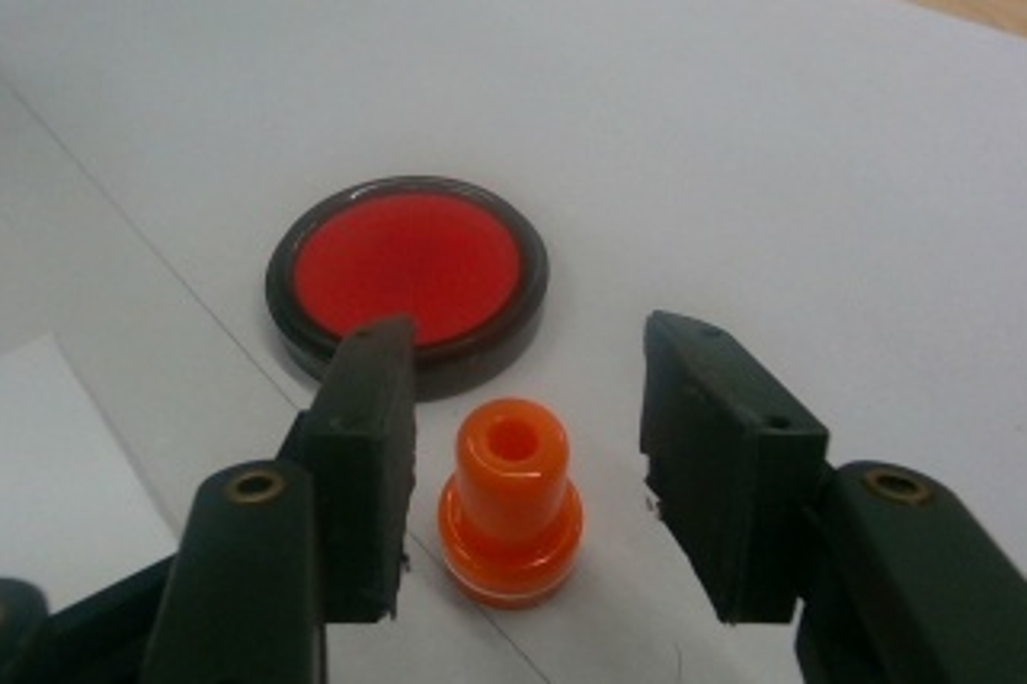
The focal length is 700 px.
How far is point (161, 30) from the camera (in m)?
0.288
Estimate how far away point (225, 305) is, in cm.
18.2
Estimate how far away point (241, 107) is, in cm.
24.7
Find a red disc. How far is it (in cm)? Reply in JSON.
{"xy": [411, 254], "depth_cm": 17.5}
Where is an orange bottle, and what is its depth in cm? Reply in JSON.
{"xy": [510, 509], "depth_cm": 11.0}
